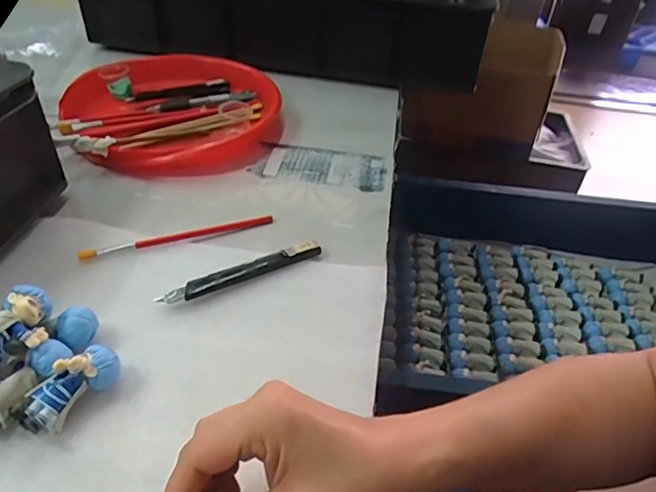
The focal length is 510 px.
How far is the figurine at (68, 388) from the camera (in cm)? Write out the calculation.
Opposite edges: (23, 427), (112, 350)
True span ≈ 7.2 cm
Span in pixels = √((112 - 23)² + (427 - 350)²) = 118 px
Depth = focal length · true span / span in pixels = 510 · 7.2 / 118 = 31.1 cm
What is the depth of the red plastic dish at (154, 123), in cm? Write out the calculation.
Opposite edges: (57, 117), (281, 109)
True span ≈ 26.6 cm
Span in pixels = √((281 - 57)² + (117 - 109)²) = 224 px
Depth = focal length · true span / span in pixels = 510 · 26.6 / 224 = 60.6 cm
